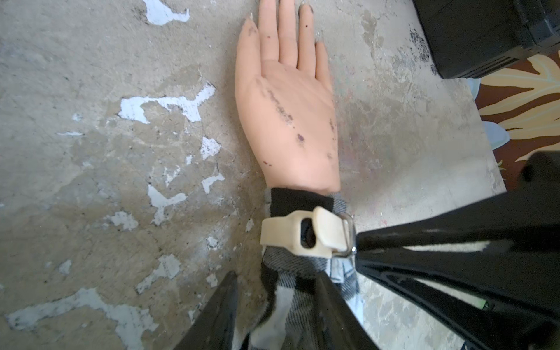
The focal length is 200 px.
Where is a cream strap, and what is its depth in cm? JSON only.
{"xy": [333, 227], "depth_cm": 10.1}
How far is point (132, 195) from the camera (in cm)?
11.5
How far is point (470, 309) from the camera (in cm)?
9.1
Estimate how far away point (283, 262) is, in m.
0.100
